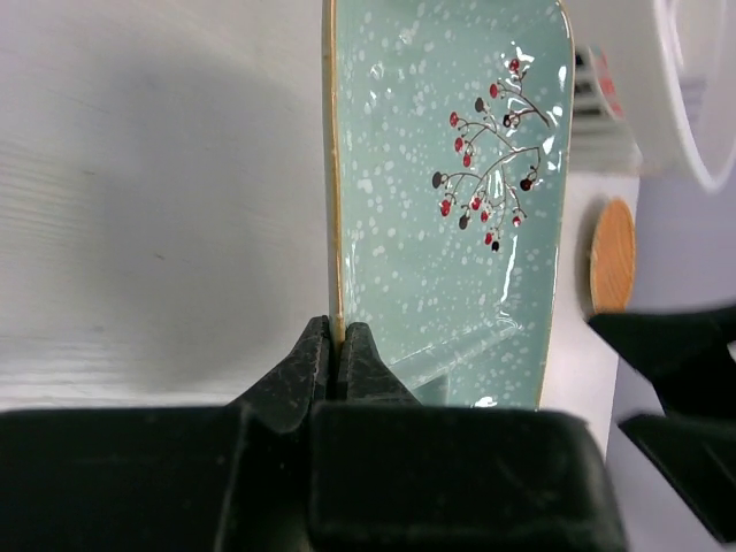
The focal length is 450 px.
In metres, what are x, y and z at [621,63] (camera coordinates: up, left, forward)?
(0.125, -0.151, 0.257)

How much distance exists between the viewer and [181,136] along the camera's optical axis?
0.22m

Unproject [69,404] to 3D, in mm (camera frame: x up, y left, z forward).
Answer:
(-55, 128, 198)

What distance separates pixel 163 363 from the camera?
0.741ft

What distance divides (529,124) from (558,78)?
0.02 metres

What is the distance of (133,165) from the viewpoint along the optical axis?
0.21 m

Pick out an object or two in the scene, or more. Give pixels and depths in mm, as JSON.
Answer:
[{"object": "orange plate", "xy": [612, 255], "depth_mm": 647}]

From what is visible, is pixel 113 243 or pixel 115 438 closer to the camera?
pixel 115 438

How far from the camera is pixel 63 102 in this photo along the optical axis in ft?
0.61

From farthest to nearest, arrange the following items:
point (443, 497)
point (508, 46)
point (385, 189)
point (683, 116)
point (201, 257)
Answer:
point (683, 116) → point (201, 257) → point (508, 46) → point (385, 189) → point (443, 497)

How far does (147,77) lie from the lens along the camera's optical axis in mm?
210

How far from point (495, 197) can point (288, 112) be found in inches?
5.35

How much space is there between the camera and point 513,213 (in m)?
0.21

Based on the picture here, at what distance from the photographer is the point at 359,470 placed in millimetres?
32

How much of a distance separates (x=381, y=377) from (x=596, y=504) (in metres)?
0.07

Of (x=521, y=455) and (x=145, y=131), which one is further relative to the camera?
(x=145, y=131)

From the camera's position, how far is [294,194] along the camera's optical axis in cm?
27.2

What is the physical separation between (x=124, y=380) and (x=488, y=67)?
0.22m
